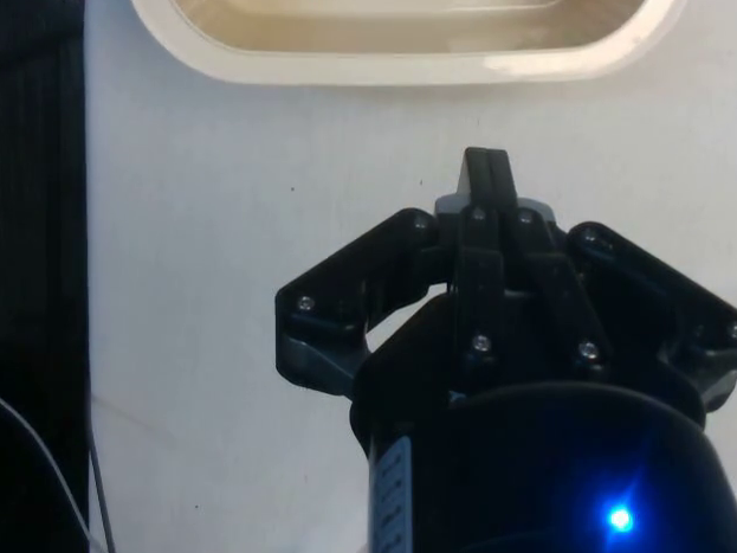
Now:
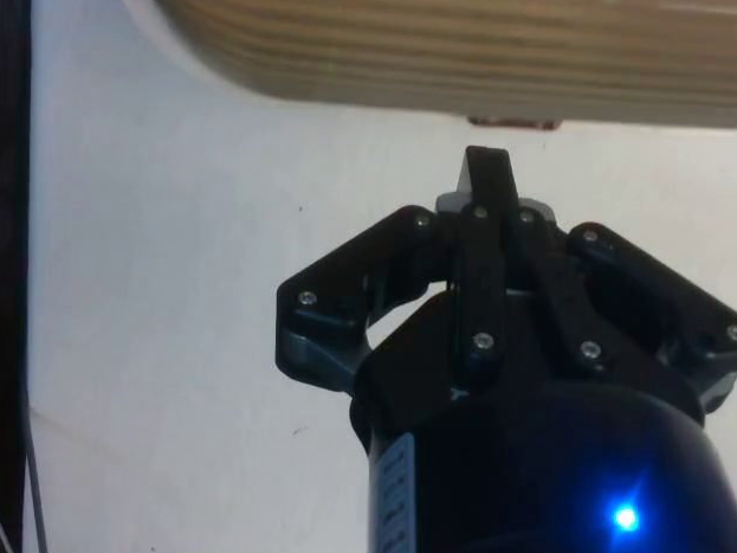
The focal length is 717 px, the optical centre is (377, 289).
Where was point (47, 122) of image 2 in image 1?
[98, 135]
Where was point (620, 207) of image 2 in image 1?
[548, 172]
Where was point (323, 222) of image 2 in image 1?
[311, 200]
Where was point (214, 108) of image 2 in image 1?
[219, 114]
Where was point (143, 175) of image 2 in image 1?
[170, 172]
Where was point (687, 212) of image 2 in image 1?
[604, 172]
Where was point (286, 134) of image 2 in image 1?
[275, 131]
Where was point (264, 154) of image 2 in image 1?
[260, 148]
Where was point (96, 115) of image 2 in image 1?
[133, 127]
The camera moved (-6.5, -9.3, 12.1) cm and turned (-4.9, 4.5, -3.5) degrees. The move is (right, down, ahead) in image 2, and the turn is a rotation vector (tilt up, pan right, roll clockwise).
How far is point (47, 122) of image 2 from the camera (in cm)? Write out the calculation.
Same point in image 1: (98, 135)
Lens distortion: small
With the camera's turn undone = (98, 135) rotated by (4.9, -4.5, 3.5) degrees = (36, 43)
Disparity in y = 43 - 122 = -79 px
Pixels from centre = 43 - 289 = -246 px
Depth = (focal length · move down - pixels from centre · move ahead) / disparity = (717 · (-9.3) - (-246) · 12.1) / (-79) = (-6668.1 - (-2976.6)) / (-79) = -3691.5 / (-79) = 46.7 cm
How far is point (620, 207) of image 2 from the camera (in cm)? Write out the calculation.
Same point in image 1: (548, 172)
Lens distortion: small
With the camera's turn undone = (548, 172) rotated by (4.9, -4.5, 3.5) degrees = (501, 119)
Disparity in x = 501 - 620 = -119 px
Pixels from centre = 501 - 377 = 124 px
Depth = (focal length · move right - pixels from centre · move ahead) / disparity = (717 · (-6.5) - 124 · 12.1) / (-119) = (-4660.5 - 1500.4) / (-119) = -6160.9 / (-119) = 51.8 cm
